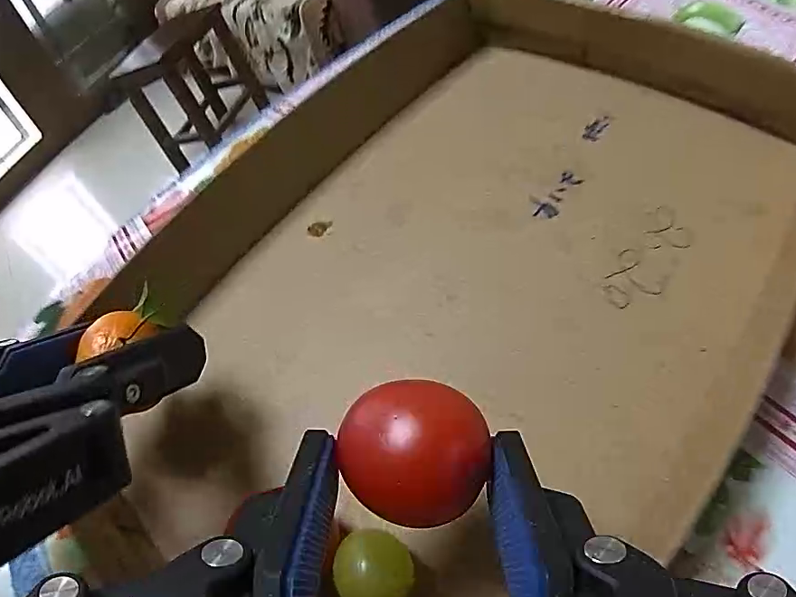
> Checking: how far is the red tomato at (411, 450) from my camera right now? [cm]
10.9 cm.
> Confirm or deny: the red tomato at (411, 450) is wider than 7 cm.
No.
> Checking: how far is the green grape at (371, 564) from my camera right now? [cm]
13.2 cm.
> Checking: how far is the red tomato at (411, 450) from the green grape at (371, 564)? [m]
0.046 m.
